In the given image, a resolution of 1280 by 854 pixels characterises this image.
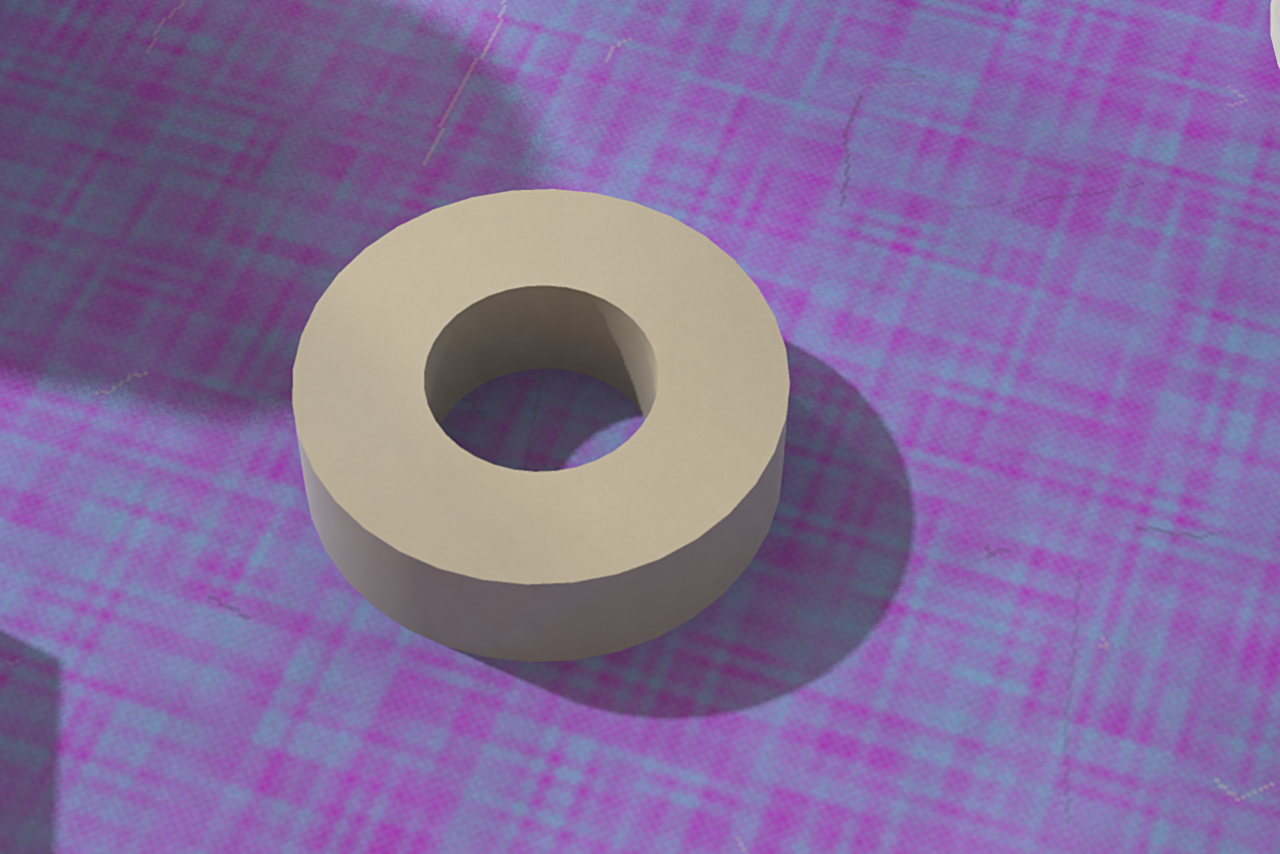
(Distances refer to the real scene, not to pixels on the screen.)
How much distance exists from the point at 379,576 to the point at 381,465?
0.049 feet

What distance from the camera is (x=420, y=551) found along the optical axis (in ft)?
1.198

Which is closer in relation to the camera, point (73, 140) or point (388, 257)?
point (388, 257)

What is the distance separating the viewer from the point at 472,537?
1.202ft

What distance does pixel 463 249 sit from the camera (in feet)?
1.298

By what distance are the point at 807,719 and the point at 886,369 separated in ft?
0.198

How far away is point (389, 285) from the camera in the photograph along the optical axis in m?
0.392

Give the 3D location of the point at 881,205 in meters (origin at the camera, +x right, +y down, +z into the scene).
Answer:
(0.037, -0.034, 0.426)

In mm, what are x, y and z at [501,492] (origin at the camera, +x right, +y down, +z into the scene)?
(-18, 9, 371)

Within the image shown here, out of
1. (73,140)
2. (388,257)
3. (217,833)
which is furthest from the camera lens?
(73,140)

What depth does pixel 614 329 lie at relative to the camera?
1.293ft

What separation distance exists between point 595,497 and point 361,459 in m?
0.032

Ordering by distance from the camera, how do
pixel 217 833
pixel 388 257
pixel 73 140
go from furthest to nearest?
pixel 73 140
pixel 388 257
pixel 217 833

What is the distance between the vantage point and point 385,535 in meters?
0.367

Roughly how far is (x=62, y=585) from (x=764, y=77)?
137 mm

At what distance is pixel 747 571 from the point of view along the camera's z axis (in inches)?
15.21

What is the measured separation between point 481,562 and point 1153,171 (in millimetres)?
132

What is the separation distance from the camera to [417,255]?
0.395 metres

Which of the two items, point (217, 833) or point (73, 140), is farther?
point (73, 140)

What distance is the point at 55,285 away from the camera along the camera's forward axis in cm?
41.6

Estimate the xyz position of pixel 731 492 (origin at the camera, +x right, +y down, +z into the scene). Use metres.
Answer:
(0.012, 0.009, 0.371)

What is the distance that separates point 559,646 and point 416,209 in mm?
83
